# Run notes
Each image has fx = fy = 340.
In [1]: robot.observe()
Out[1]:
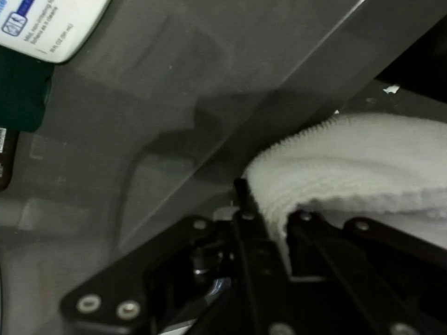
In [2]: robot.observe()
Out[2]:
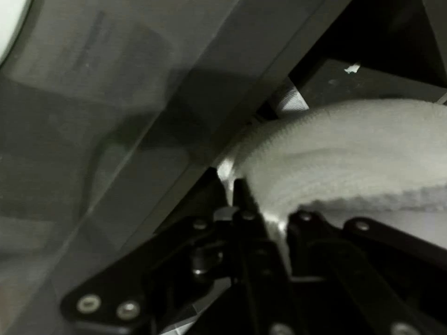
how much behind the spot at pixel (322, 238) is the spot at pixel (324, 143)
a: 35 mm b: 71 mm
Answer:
a: 35 mm
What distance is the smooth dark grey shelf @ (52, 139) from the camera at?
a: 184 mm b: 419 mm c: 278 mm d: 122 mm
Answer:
a: 184 mm
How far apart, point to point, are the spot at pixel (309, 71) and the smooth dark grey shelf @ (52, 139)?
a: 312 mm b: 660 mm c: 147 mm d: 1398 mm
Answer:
a: 312 mm
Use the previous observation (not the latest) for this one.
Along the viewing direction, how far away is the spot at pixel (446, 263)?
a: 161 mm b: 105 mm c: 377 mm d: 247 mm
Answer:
b: 105 mm
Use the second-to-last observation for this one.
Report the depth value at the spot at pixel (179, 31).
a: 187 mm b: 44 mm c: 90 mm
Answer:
a: 187 mm
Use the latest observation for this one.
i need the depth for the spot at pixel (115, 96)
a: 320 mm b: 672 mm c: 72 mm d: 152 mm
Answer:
d: 152 mm
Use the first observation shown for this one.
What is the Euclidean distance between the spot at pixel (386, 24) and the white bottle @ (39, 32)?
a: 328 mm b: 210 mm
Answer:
b: 210 mm
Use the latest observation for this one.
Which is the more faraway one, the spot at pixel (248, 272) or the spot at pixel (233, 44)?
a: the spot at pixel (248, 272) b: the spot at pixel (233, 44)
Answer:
b: the spot at pixel (233, 44)
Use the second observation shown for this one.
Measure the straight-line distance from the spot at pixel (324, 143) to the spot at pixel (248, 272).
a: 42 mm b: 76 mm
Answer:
b: 76 mm
